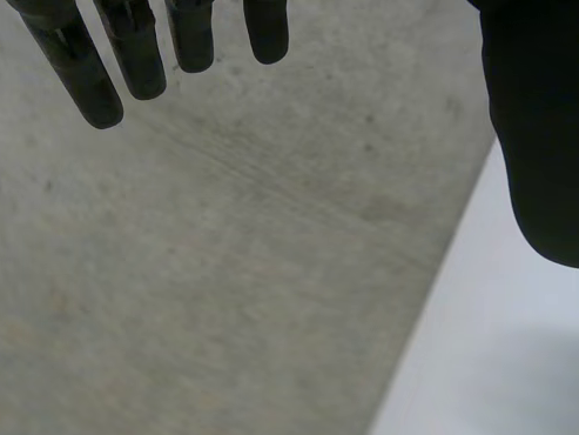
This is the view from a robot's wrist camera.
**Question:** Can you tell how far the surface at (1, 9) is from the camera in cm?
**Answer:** Looks like 57.2 cm.

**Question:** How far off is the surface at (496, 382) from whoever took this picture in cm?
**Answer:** I'd estimate 39.3 cm.

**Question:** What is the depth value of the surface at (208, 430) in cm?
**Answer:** Its depth is about 53.9 cm.

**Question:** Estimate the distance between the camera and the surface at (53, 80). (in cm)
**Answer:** Roughly 56.9 cm from the viewpoint.

